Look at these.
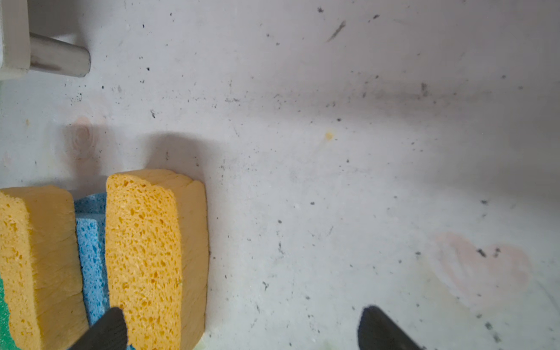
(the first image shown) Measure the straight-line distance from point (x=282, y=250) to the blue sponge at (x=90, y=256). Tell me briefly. I get 6 inches.
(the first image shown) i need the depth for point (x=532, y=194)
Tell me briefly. Estimated at 5 inches.
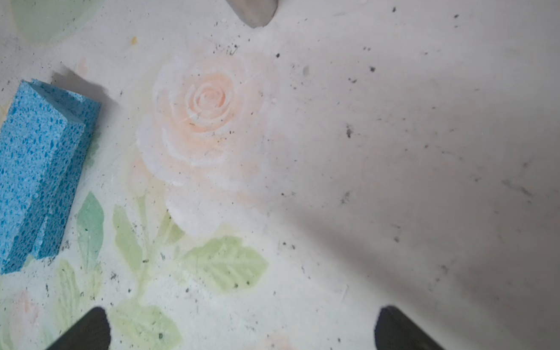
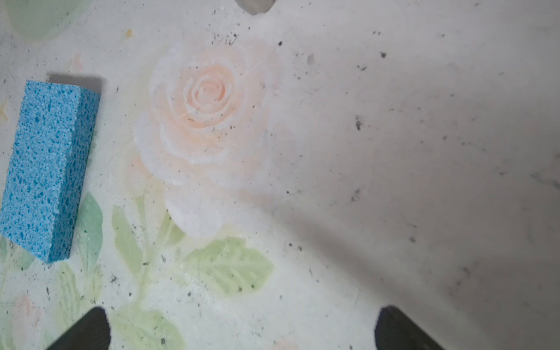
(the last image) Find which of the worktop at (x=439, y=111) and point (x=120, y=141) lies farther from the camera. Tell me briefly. Point (x=120, y=141) is further.
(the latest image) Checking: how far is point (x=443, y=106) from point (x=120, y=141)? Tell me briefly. About 7 inches.
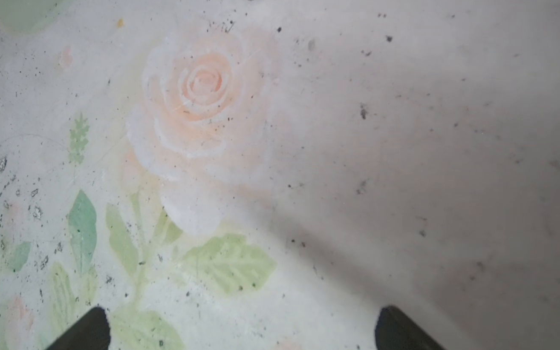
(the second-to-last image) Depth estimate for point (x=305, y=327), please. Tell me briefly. Estimated at 6 inches.
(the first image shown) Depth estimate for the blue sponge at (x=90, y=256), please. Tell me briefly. That's 8 inches.
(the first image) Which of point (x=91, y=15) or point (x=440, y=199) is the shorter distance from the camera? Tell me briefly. Closer: point (x=440, y=199)
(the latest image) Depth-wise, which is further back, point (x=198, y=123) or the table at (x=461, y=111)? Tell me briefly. Point (x=198, y=123), I'd say.
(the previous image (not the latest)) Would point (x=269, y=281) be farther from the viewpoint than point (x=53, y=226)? No
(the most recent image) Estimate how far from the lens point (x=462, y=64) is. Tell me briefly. Point (x=462, y=64) sits about 5 inches away.
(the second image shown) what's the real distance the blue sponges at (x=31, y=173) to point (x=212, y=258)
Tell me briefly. roughly 6 inches
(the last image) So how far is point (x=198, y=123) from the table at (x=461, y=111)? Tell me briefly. Straight line: 5 inches.
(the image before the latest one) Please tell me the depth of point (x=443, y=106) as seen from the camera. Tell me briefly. 5 inches or so.
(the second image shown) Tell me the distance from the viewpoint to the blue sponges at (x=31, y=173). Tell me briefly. Maybe 7 inches.
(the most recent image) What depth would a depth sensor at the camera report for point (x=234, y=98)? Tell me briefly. About 6 inches.
